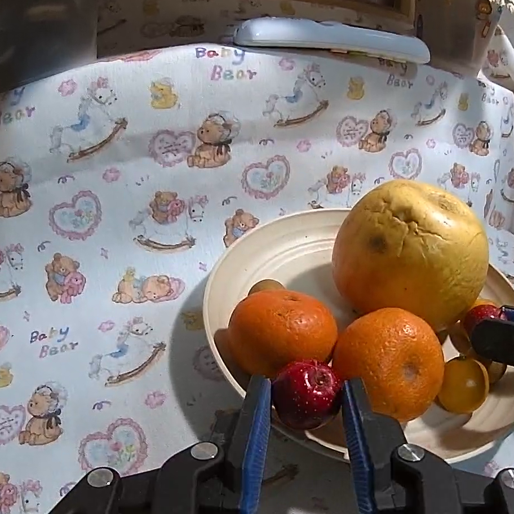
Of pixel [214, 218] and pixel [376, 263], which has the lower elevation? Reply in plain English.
Pixel [214, 218] is lower.
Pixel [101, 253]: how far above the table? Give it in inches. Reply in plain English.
Its height is 0.9 inches.
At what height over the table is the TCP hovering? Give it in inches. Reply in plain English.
I'd estimate 1.4 inches.
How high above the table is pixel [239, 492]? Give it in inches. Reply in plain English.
It's 2.6 inches up.
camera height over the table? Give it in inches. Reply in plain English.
It's 5.8 inches up.
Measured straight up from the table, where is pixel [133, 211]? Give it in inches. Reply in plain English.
Its height is 1.8 inches.
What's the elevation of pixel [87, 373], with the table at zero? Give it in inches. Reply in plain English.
It's 0.0 inches up.
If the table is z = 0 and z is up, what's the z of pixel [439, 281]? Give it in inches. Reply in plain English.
It's 2.2 inches up.
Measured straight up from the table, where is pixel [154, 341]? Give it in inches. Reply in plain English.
It's 0.0 inches up.
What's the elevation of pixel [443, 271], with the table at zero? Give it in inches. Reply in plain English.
Its height is 2.4 inches.
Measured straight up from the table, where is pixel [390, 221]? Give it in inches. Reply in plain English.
Its height is 2.8 inches.
